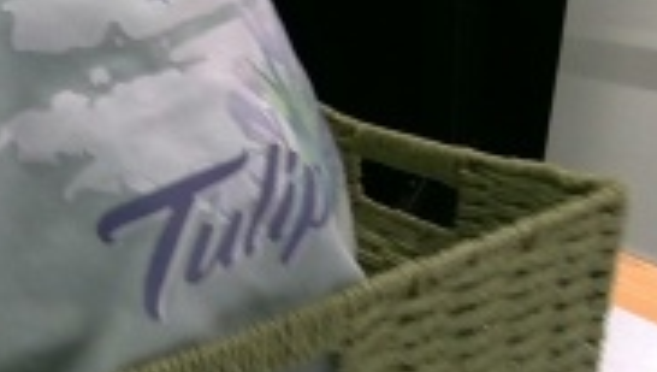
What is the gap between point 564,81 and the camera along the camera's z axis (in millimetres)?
1671

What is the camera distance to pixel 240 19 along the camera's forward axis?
243mm

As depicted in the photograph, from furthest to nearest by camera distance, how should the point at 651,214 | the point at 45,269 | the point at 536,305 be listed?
the point at 651,214, the point at 536,305, the point at 45,269

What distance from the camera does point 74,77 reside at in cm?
21.1

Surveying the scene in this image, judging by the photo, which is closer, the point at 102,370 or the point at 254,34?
the point at 102,370

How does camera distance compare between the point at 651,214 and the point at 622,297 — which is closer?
the point at 622,297

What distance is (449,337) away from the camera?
289 mm

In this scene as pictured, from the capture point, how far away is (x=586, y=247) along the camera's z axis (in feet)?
1.07

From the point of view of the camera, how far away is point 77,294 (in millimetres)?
212

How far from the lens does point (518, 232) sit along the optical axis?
296mm

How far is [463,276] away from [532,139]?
1303 mm

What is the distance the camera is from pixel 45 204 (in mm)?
206

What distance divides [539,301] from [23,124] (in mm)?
208

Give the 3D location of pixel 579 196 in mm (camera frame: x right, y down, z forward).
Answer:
(102, 5, 342)

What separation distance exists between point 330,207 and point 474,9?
1.31 metres

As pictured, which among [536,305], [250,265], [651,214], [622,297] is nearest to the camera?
[250,265]

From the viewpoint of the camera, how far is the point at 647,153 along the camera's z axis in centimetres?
157.4

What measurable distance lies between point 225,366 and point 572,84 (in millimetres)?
1540

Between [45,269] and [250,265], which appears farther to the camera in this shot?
[250,265]

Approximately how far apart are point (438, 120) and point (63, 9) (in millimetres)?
1401

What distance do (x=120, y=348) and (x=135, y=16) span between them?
9.4cm

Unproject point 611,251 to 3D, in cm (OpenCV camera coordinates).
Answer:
(11.5, 2.8, 33.9)

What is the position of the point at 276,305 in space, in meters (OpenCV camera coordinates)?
(-0.017, 0.037, 0.242)
